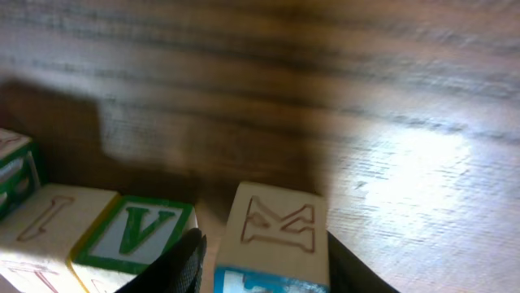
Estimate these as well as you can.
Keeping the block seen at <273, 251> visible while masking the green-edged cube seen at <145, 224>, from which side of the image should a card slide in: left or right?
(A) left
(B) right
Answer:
A
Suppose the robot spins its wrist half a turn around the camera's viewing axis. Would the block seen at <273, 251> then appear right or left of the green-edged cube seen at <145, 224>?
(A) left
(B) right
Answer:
A
